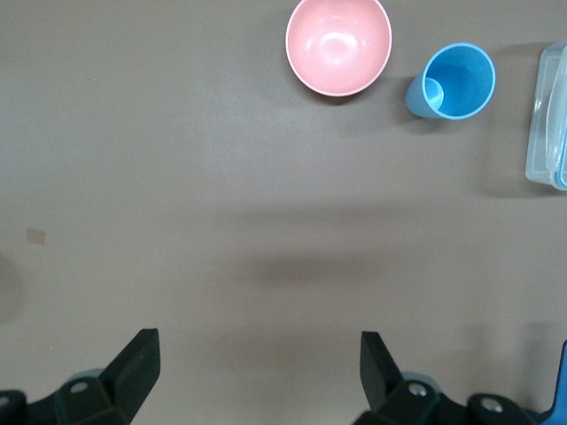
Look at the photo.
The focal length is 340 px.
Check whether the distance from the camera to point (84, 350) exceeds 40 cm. Yes
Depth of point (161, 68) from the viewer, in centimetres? 49.6
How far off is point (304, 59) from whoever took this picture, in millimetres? 468
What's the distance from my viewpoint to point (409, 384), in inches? 4.2
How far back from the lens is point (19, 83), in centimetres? 50.5
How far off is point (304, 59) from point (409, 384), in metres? 0.448
